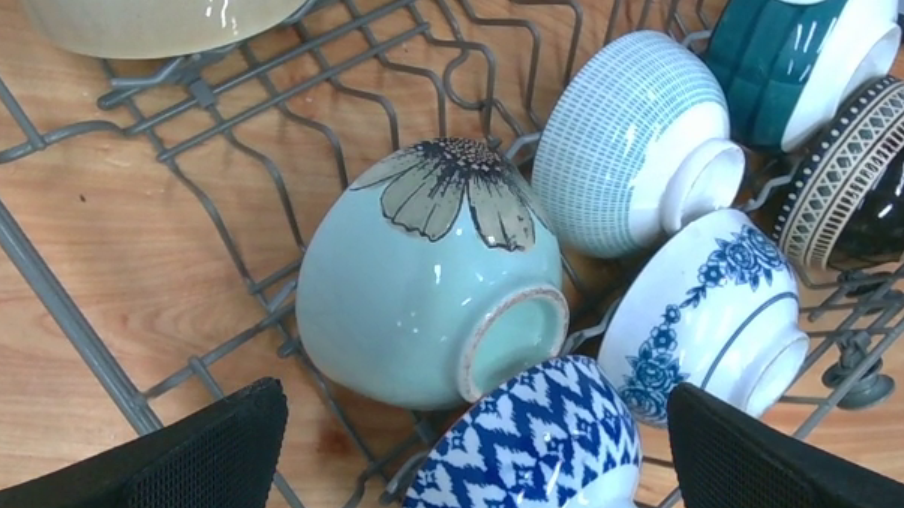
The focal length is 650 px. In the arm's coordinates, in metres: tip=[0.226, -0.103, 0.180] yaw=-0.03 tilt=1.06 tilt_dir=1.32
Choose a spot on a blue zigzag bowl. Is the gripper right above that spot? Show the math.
Blue zigzag bowl: at (517, 477)
Where the gripper would land: (371, 396)
Gap right in the image ~ 0.047 m
Gap up in the image ~ -0.028 m
Image right, in the arm's axes = (cos(yaw), sin(yaw)) = (cos(-0.03), sin(-0.03)) = (1.000, -0.030)
Image up, in the arm's axes = (-sin(yaw), cos(yaw)) = (0.030, 1.000)
Move = gap right * image right + gap up * image up = 0.047 * (1.000, -0.030) + (-0.028) * (0.030, 1.000) = (0.046, -0.029) m
Target = tip + move = (0.226, -0.103) + (0.046, -0.029) = (0.272, -0.132) m
Distance to move = sqrt(0.046**2 + (-0.029)**2) = 0.054 m
Lined up (within 0.02 m)? 0.054 >= 0.02, so no
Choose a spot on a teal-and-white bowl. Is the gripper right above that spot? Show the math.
Teal-and-white bowl: at (802, 29)
Where the gripper would land: (371, 396)
Gap right in the image ~ 0.188 m
Gap up in the image ~ 0.176 m
Image right, in the arm's axes = (cos(yaw), sin(yaw)) = (cos(-0.03), sin(-0.03)) = (1.000, -0.030)
Image up, in the arm's axes = (-sin(yaw), cos(yaw)) = (0.030, 1.000)
Move = gap right * image right + gap up * image up = 0.188 * (1.000, -0.030) + 0.176 * (0.030, 1.000) = (0.193, 0.170) m
Target = tip + move = (0.226, -0.103) + (0.193, 0.170) = (0.419, 0.067) m
Distance to move = sqrt(0.193**2 + 0.170**2) = 0.257 m
Lined up (within 0.02 m)? 0.257 >= 0.02, so no
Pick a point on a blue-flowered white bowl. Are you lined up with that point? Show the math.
Blue-flowered white bowl: at (711, 321)
Where the gripper would land: (371, 396)
Gap right in the image ~ 0.136 m
Gap up in the image ~ 0.034 m
Image right, in the arm's axes = (cos(yaw), sin(yaw)) = (cos(-0.03), sin(-0.03)) = (1.000, -0.030)
Image up, in the arm's axes = (-sin(yaw), cos(yaw)) = (0.030, 1.000)
Move = gap right * image right + gap up * image up = 0.136 * (1.000, -0.030) + 0.034 * (0.030, 1.000) = (0.137, 0.030) m
Target = tip + move = (0.226, -0.103) + (0.137, 0.030) = (0.363, -0.073) m
Distance to move = sqrt(0.137**2 + 0.030**2) = 0.140 m
Lined up (within 0.02 m)? 0.140 >= 0.02, so no
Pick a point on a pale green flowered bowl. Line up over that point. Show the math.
Pale green flowered bowl: at (428, 313)
Where the gripper would land: (371, 396)
Gap right in the image ~ 0.011 m
Gap up in the image ~ 0.028 m
Image right, in the arm's axes = (cos(yaw), sin(yaw)) = (cos(-0.03), sin(-0.03)) = (1.000, -0.030)
Image up, in the arm's axes = (-sin(yaw), cos(yaw)) = (0.030, 1.000)
Move = gap right * image right + gap up * image up = 0.011 * (1.000, -0.030) + 0.028 * (0.030, 1.000) = (0.012, 0.028) m
Target = tip + move = (0.226, -0.103) + (0.012, 0.028) = (0.238, -0.075) m
Distance to move = sqrt(0.012**2 + 0.028**2) = 0.030 m
Already lined up (within 0.02 m)? 0.030 >= 0.02, so no
